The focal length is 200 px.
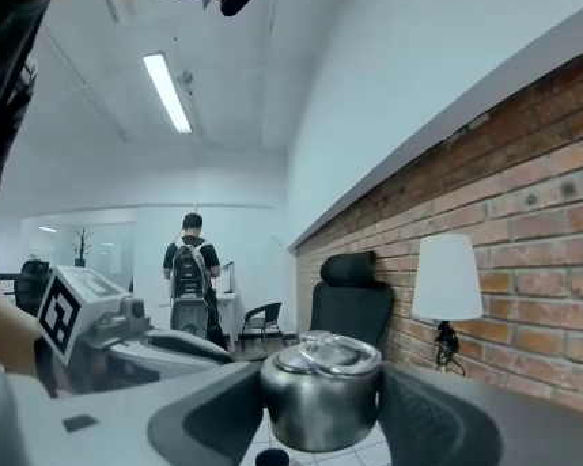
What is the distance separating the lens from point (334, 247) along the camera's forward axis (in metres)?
1.476

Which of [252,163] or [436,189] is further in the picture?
[252,163]

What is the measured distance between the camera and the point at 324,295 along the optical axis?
3.539 ft

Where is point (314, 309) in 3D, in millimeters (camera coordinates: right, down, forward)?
(127, 433, 1099)

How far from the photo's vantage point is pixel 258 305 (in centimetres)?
305.1

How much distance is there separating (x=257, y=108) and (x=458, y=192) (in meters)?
2.887

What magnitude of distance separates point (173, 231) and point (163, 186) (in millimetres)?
792

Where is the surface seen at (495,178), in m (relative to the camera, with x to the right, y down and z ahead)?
(0.486, -0.152, 0.351)

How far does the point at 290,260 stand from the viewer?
3.207 m

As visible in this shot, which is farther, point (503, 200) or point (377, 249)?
point (377, 249)

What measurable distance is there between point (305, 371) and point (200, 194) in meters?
3.608

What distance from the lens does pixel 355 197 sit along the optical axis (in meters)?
1.020

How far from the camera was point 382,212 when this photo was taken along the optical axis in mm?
872

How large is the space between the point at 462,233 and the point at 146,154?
4355mm

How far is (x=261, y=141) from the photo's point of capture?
3441 millimetres

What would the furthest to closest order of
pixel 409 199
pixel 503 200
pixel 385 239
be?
pixel 385 239 > pixel 409 199 > pixel 503 200

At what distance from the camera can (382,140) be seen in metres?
0.646

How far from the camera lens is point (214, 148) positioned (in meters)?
3.437

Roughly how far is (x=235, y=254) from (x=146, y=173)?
2.137 m

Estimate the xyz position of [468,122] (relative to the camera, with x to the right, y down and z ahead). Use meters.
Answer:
(0.481, -0.332, 0.421)

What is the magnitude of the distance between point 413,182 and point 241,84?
8.250 feet

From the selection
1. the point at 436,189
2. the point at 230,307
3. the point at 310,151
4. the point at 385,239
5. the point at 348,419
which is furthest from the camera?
the point at 230,307
